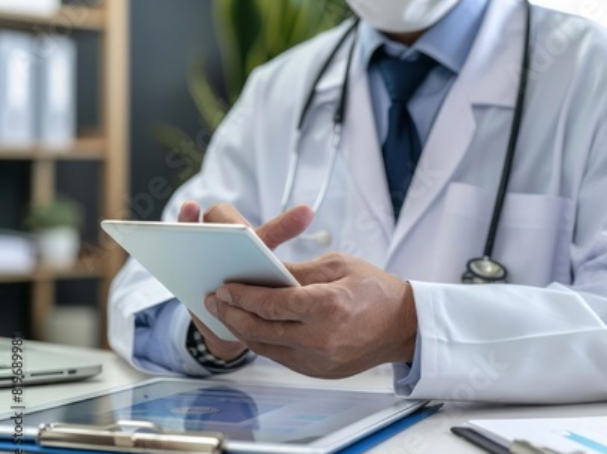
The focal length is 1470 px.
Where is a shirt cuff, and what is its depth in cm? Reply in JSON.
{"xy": [407, 374], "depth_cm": 124.7}
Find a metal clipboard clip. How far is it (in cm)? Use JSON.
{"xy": [132, 439], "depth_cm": 106.4}
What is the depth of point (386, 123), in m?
1.624
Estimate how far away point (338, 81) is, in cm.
165.9
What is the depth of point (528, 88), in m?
1.541
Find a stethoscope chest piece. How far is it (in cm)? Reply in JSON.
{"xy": [485, 272], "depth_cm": 144.6}
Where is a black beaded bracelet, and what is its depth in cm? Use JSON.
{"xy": [207, 354], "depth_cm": 139.5}
